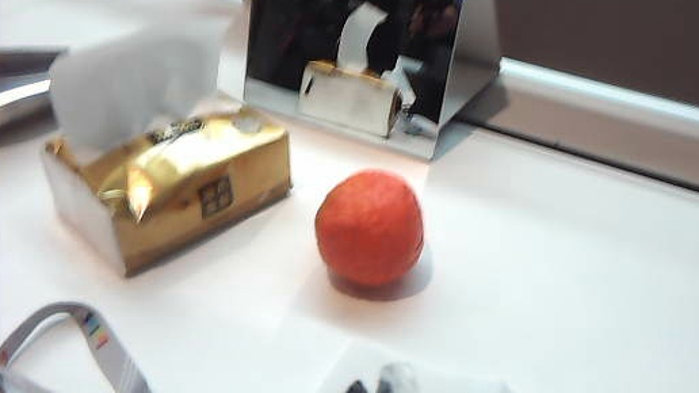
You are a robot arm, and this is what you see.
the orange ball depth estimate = 372 mm
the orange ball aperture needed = 66 mm
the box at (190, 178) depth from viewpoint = 402 mm
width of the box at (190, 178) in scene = 78 mm
